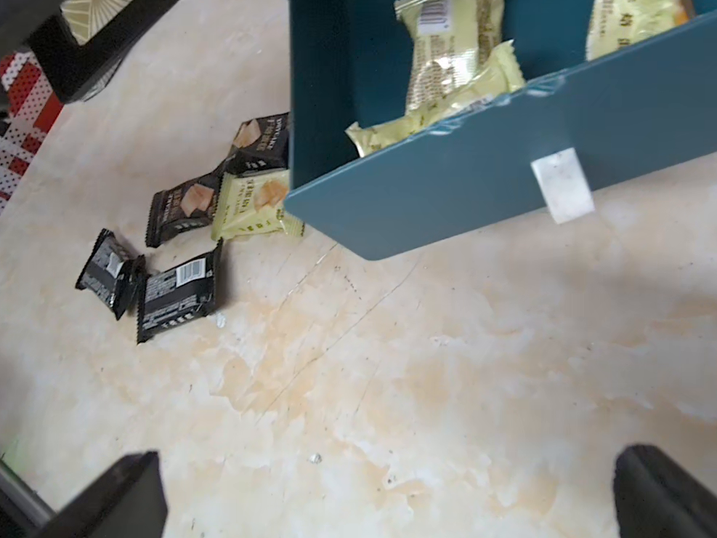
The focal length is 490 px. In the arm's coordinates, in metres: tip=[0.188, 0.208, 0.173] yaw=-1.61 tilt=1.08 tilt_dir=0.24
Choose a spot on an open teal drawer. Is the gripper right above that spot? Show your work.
Open teal drawer: at (663, 85)
Where the gripper would land: (548, 515)
Gap right in the picture ~ 0.074 m
Gap up in the picture ~ 0.102 m
Picture right, in the arm's axes = (cos(yaw), sin(yaw)) = (cos(-1.61), sin(-1.61)) = (-0.039, -0.999)
Picture up, in the arm's axes = (-sin(yaw), cos(yaw)) = (0.999, -0.039)
Move = gap right * picture right + gap up * picture up = 0.074 * (-0.039, -0.999) + 0.102 * (0.999, -0.039) = (0.099, -0.078) m
Target = tip + move = (0.188, 0.208) + (0.099, -0.078) = (0.287, 0.130) m
Distance to move = sqrt(0.099**2 + (-0.078)**2) = 0.126 m
Lined up (within 0.02 m)? 0.126 >= 0.02, so no
